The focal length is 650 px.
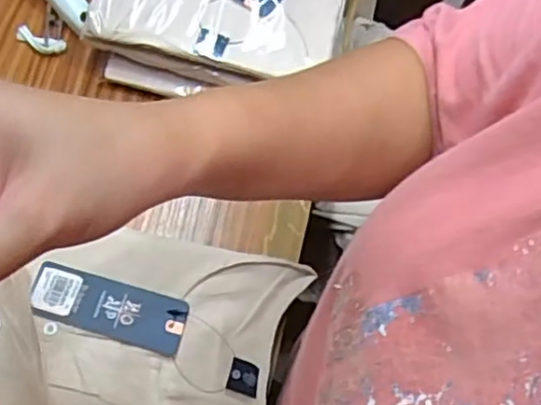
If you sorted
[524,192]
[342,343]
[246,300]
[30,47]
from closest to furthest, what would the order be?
[524,192] < [342,343] < [246,300] < [30,47]

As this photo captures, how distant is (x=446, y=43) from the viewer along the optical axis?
1.146 ft

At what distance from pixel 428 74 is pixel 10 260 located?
245 millimetres

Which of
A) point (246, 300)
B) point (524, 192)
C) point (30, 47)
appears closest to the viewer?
point (524, 192)

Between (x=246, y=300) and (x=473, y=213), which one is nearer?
(x=473, y=213)

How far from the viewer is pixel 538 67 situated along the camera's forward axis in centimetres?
28.9

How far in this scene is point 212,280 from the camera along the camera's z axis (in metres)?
0.51

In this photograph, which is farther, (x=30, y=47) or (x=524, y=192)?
(x=30, y=47)

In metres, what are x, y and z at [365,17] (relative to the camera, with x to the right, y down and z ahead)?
(0.137, -0.278, 1.045)

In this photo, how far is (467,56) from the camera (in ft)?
1.09

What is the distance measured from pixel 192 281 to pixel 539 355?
32.2cm

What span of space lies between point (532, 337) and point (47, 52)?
0.52 meters

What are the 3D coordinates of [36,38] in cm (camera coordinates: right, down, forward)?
(-22.6, -15.7, 61.0)

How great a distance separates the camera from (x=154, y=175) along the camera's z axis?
0.728ft

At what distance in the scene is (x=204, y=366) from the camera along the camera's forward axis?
0.47 metres

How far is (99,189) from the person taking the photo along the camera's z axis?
0.669ft

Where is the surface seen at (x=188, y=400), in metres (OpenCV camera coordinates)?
(-0.061, 0.147, 0.461)

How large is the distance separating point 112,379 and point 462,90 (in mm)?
301

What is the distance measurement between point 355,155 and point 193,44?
285 mm

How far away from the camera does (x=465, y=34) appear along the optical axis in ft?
1.12

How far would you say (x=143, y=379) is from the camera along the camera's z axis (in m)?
0.46
